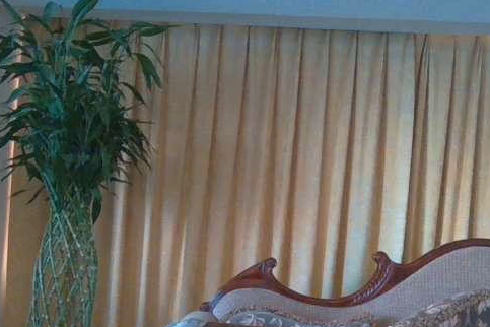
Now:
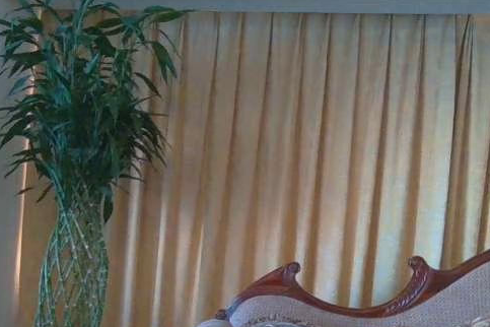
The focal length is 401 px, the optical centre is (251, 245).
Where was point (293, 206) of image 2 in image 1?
[269, 207]
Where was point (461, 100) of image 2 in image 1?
[419, 110]
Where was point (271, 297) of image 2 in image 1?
[250, 289]
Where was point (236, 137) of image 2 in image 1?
[216, 142]
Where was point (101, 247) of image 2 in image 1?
[92, 245]
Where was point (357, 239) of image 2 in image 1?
[328, 236]
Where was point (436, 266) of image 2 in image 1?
[398, 260]
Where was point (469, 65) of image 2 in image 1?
[426, 79]
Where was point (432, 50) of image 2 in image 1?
[394, 65]
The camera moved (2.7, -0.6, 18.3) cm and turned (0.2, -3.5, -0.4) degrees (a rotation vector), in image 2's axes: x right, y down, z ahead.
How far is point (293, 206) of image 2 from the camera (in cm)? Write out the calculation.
Match in image 1: (269, 207)
Lens distortion: small
With the camera's turn undone = (269, 207) rotated by (-0.2, 3.5, 0.4) degrees = (294, 208)
Shift in y = 208 - 206 = 2 px, too small to triangulate
Depth by eye ~ 240.2 cm
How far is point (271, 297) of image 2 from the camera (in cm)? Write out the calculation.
Match in image 1: (250, 289)
Lens distortion: small
With the camera's turn undone = (250, 289) rotated by (-0.2, 3.5, 0.4) degrees = (274, 291)
Shift in y = 291 - 297 = -6 px, too small to triangulate
Depth by eye ~ 184.2 cm
